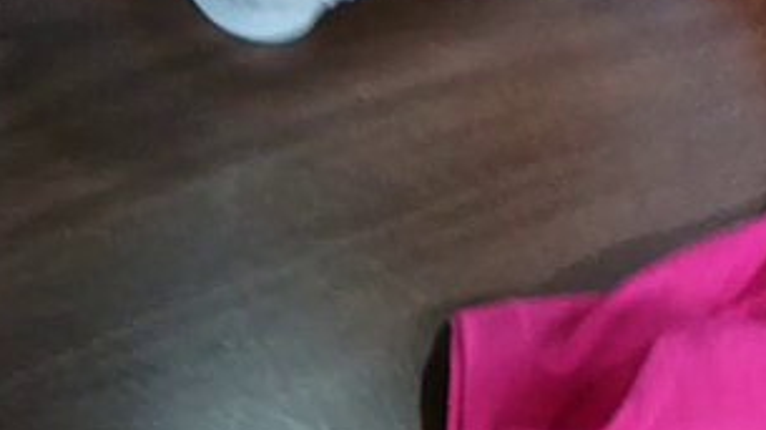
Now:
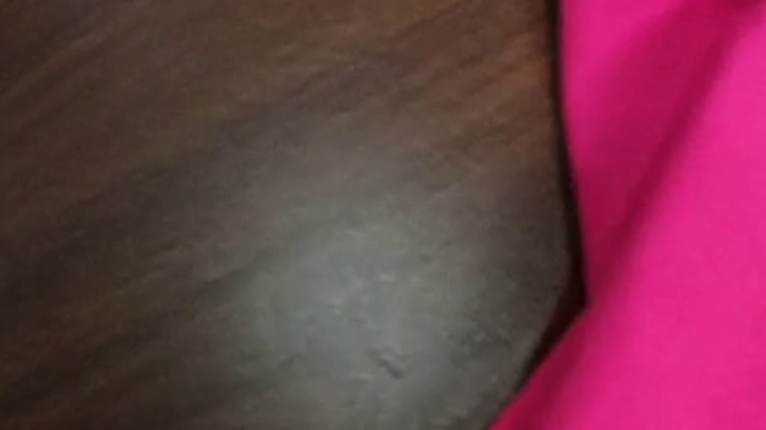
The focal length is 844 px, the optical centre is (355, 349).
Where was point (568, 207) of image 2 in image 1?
out of view
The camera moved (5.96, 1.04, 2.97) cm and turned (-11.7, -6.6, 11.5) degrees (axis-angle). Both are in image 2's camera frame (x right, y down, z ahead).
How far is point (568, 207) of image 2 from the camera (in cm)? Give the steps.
In image 1: out of view, so can't triangulate
Depth ≈ 19.5 cm
